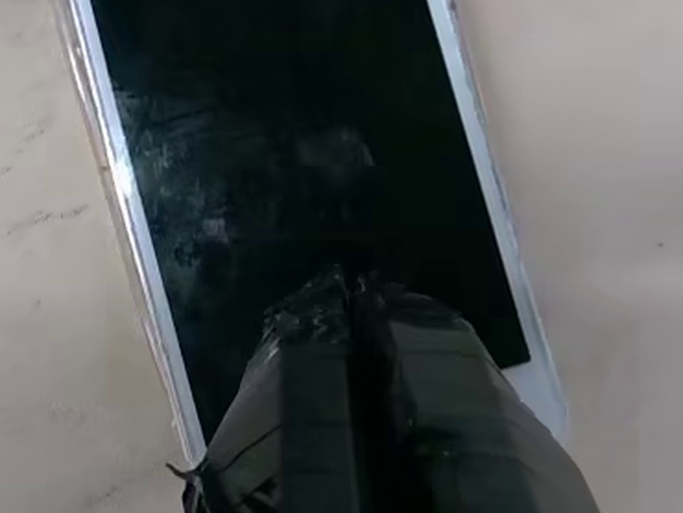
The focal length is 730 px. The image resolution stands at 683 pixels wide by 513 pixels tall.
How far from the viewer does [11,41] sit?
4.52 inches

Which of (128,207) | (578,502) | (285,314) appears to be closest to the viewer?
(578,502)

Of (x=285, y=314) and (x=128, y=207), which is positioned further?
(x=128, y=207)

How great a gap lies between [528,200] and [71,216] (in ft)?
0.247

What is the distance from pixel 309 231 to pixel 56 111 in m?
0.046

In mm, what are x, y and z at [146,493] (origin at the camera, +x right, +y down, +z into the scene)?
(-31, 38, 113)

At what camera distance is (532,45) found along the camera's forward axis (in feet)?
0.413

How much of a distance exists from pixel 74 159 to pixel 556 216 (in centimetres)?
8.0

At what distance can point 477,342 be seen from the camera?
0.256 ft

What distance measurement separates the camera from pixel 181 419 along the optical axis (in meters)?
0.112

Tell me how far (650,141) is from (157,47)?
0.277ft

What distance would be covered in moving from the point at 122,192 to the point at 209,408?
0.036m

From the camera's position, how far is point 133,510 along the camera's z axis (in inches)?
4.43

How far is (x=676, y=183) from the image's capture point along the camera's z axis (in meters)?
0.129

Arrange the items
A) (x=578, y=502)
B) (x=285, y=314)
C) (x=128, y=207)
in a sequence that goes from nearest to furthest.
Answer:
(x=578, y=502) < (x=285, y=314) < (x=128, y=207)

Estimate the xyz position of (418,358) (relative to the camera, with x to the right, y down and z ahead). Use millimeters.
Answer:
(7, 10, 73)

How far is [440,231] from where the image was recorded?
118mm

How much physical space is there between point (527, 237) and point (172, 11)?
68mm

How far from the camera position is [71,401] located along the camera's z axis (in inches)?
4.42

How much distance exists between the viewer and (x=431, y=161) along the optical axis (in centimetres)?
11.8

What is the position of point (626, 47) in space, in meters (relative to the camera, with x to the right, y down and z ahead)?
(0.049, -0.036, 0.129)

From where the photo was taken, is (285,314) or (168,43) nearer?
(285,314)

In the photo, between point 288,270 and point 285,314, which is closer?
point 285,314
